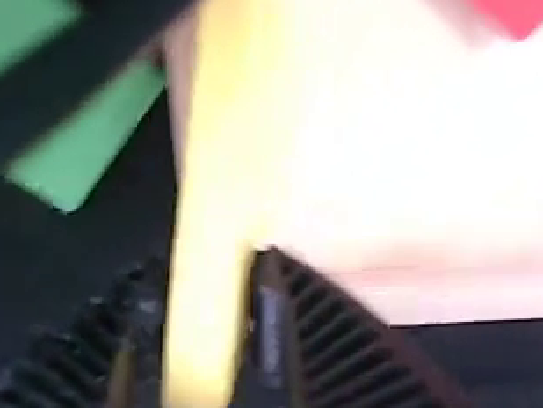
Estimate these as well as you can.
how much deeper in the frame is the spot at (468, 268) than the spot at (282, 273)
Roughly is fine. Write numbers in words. fifty millimetres
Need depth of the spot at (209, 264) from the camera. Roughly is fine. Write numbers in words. one hundred twenty-three millimetres
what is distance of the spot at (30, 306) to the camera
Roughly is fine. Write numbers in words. one hundred seventy-eight millimetres
